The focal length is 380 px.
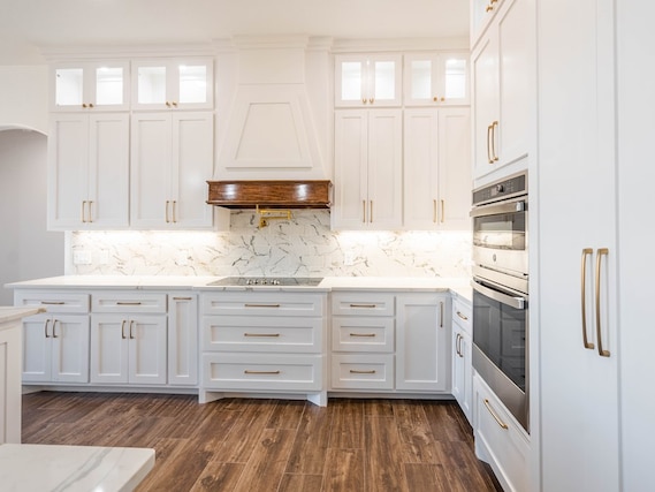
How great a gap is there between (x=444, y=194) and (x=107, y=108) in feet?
9.77

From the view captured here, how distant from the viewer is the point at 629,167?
2.83 ft

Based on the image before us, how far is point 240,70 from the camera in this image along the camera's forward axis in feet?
10.2

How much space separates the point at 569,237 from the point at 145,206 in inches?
126

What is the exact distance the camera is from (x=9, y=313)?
1.70 meters

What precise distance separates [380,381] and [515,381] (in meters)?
1.49

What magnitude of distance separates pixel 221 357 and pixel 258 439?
74 centimetres

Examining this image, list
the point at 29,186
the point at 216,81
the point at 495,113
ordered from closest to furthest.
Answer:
the point at 495,113 < the point at 216,81 < the point at 29,186

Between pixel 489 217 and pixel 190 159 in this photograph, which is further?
pixel 190 159

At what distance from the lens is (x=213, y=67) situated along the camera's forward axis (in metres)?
3.23

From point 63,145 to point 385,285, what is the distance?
3.02 metres

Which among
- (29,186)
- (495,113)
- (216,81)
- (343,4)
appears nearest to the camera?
(495,113)

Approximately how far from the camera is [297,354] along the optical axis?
2.86m

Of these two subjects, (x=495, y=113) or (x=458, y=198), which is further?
(x=458, y=198)

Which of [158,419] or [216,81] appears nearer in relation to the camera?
[158,419]

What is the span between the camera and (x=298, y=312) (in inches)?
113

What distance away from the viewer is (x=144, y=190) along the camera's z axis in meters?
3.31

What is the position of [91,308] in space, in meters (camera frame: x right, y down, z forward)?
(-1.88, 0.50, 3.08)

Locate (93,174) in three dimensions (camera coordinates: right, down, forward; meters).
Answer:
(-2.02, -0.62, 3.35)

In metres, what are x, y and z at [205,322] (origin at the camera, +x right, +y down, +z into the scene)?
(-0.93, 0.58, 2.92)

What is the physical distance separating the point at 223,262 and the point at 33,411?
5.70ft

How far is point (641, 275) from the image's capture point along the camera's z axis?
2.72 feet

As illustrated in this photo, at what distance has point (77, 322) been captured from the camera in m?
3.09
